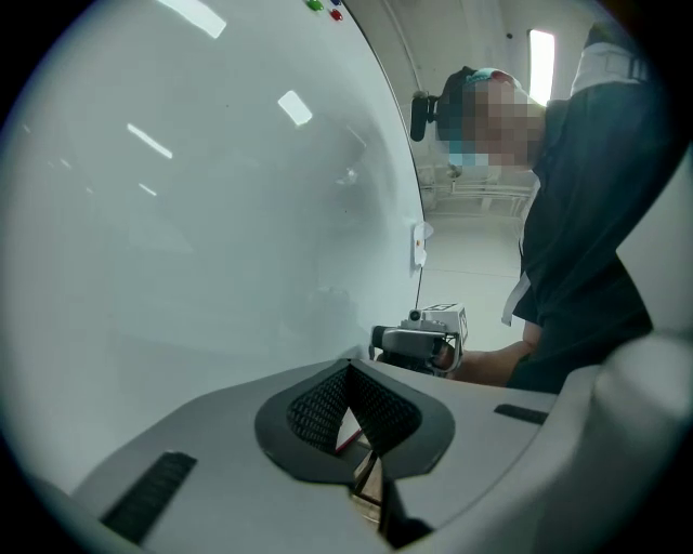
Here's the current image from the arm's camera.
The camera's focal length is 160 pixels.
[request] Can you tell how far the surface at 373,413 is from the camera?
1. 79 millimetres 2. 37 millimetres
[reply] 1
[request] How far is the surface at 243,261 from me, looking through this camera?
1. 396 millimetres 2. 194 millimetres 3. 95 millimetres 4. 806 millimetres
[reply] 3
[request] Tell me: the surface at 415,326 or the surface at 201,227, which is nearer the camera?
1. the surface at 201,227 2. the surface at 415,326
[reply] 1
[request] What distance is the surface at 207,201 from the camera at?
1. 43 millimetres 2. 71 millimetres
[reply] 2
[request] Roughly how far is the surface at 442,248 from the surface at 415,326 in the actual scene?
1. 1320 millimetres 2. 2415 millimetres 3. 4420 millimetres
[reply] 2
